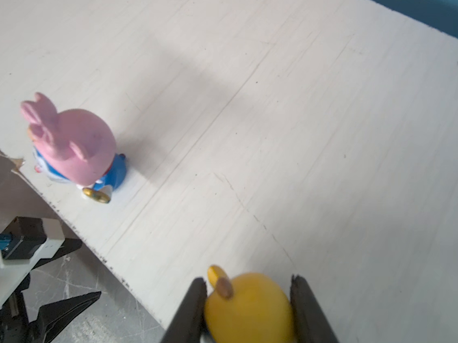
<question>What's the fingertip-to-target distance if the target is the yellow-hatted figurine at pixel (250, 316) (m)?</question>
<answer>Roughly 0.017 metres</answer>
